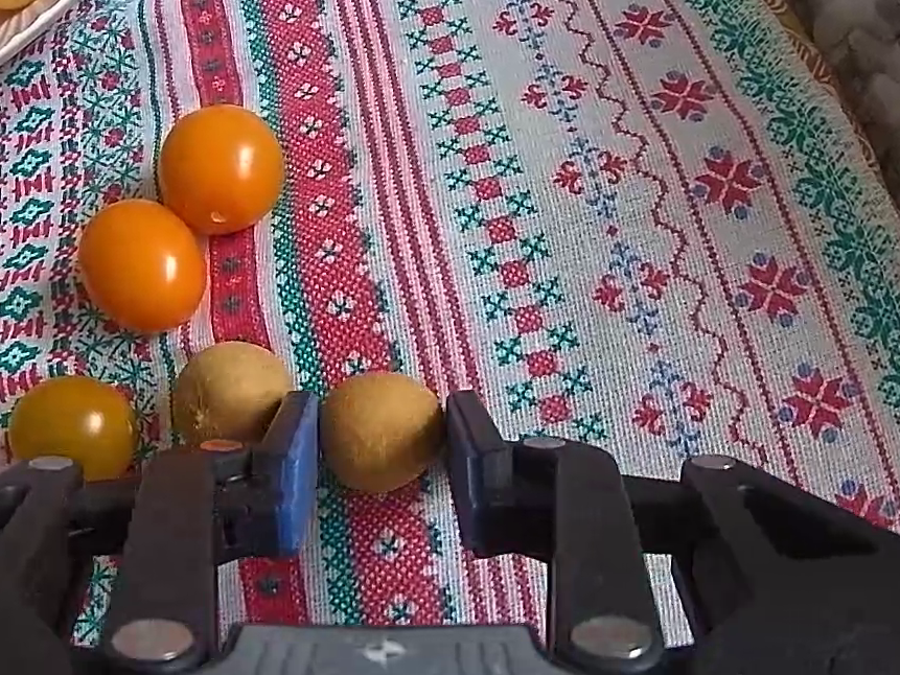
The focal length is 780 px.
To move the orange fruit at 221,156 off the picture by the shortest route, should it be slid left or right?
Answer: Left.
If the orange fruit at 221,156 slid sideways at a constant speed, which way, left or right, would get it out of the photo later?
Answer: Right.
